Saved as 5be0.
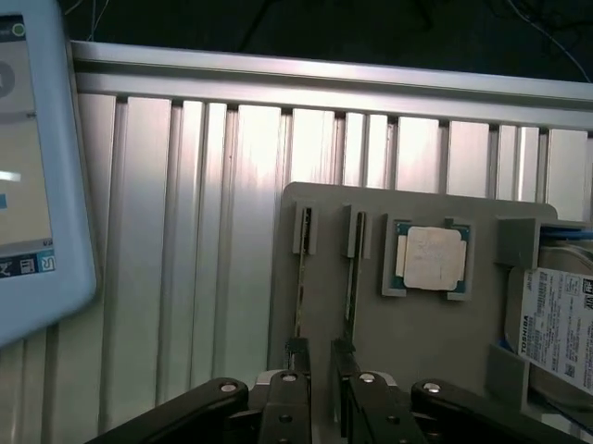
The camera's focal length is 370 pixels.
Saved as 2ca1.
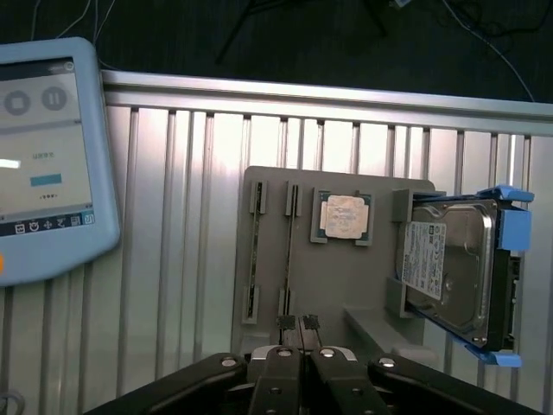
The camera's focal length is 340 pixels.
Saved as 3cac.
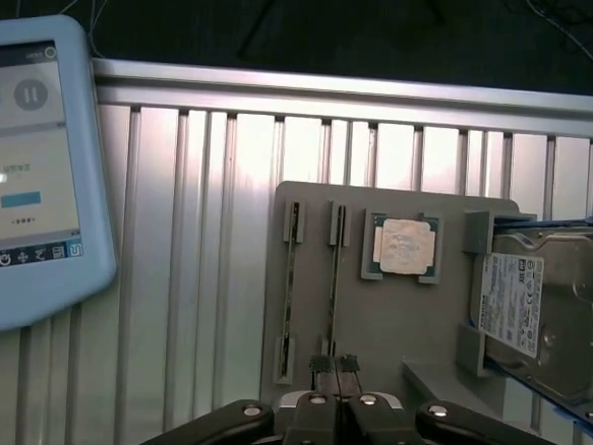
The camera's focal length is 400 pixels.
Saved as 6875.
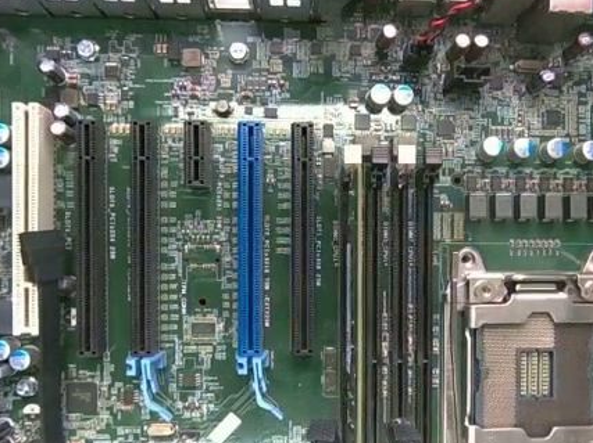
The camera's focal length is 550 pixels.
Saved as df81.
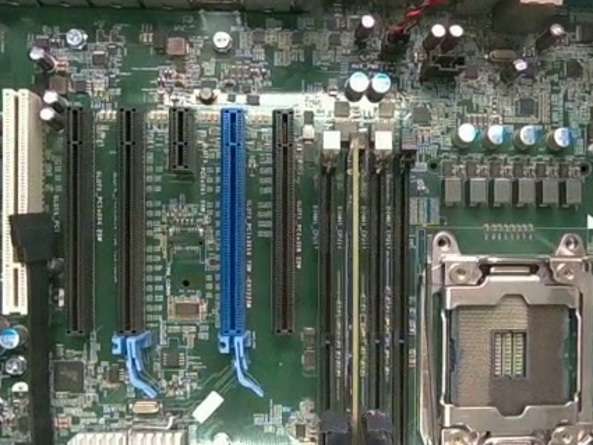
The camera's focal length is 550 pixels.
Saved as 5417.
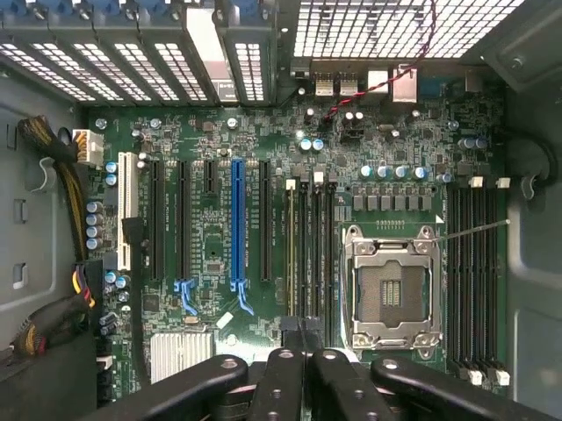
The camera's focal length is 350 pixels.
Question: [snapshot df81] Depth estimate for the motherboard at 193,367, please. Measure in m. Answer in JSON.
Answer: {"estimate_m": 0.223}

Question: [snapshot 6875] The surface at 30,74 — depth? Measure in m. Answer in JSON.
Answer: {"estimate_m": 0.222}

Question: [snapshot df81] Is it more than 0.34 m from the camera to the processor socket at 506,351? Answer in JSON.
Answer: {"estimate": false}

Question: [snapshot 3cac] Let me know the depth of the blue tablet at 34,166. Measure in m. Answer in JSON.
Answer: {"estimate_m": 0.301}

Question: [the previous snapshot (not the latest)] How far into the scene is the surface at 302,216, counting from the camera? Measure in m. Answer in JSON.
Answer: {"estimate_m": 0.227}

